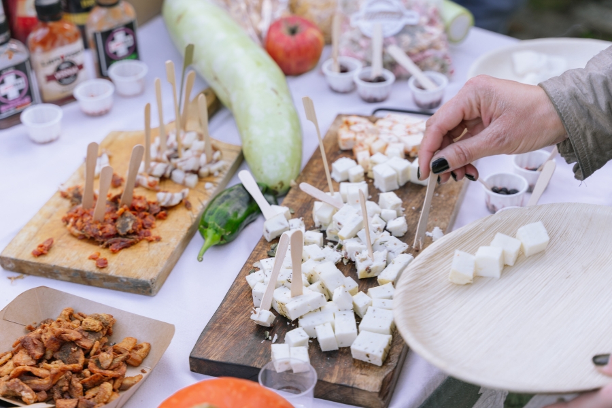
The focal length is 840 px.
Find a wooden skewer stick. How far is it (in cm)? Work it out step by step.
Pixel: (314, 120)
Edge pixels: (306, 96), (333, 194)
Apparent span = √((333 - 306)² + (194 - 96)²) = 102 px
True span ≈ 10.1 cm
Depth = focal length × true span / apparent span = 840 × 10.1 / 102 = 83.2 cm
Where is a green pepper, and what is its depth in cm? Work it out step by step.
Pixel: (229, 215)
Edge pixels: (198, 253), (264, 185)
Apparent span = √((264 - 198)² + (253 - 185)²) = 95 px
True span ≈ 9.7 cm
Depth = focal length × true span / apparent span = 840 × 9.7 / 95 = 85.8 cm
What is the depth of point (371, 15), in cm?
112.1
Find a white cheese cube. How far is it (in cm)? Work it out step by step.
Pixel: (371, 347)
Edge pixels: (351, 349), (390, 346)
Apparent span = √((390 - 351)² + (349 - 346)²) = 39 px
True span ≈ 3.3 cm
Depth = focal length × true span / apparent span = 840 × 3.3 / 39 = 71.1 cm
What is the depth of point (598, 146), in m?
0.786
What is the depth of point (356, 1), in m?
1.145
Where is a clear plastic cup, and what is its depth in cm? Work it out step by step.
Pixel: (43, 122)
Edge pixels: (22, 112), (60, 130)
Apparent span = √((60 - 22)² + (130 - 112)²) = 42 px
True span ≈ 5.1 cm
Depth = focal length × true span / apparent span = 840 × 5.1 / 42 = 102.0 cm
